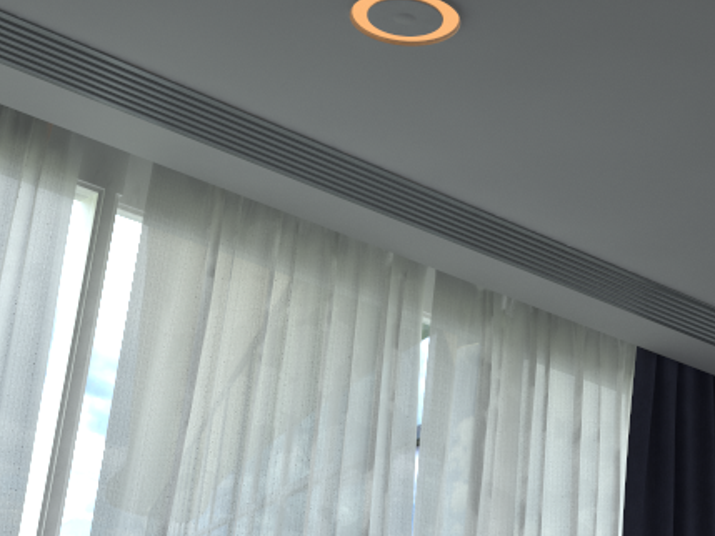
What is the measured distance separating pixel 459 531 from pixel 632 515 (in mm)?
826

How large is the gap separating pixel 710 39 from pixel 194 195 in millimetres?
1725

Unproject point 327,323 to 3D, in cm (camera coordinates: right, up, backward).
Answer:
(-9, -17, -454)

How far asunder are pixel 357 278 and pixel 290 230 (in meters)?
0.27

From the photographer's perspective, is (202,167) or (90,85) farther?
(202,167)

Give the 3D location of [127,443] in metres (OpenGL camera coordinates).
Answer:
(-0.63, -0.48, -4.05)

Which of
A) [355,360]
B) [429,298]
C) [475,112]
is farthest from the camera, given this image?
[429,298]

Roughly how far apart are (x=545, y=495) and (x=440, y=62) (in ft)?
6.92

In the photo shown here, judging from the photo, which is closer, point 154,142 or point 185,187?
point 154,142

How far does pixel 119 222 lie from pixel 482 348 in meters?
1.30

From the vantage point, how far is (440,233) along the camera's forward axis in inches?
178

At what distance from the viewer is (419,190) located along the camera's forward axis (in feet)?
13.9

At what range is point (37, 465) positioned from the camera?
4051 mm

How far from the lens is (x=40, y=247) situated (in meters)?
4.06

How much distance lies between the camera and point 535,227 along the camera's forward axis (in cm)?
440

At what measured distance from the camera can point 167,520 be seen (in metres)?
4.02

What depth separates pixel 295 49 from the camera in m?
3.47

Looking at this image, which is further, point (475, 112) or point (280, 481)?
point (280, 481)

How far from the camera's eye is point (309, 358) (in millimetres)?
4489

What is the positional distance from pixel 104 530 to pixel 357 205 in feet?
3.91

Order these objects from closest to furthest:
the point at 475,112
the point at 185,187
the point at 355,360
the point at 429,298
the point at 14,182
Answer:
the point at 475,112 → the point at 14,182 → the point at 185,187 → the point at 355,360 → the point at 429,298

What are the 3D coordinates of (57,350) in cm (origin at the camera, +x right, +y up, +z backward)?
(-85, -23, -415)

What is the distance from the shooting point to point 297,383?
4483 millimetres
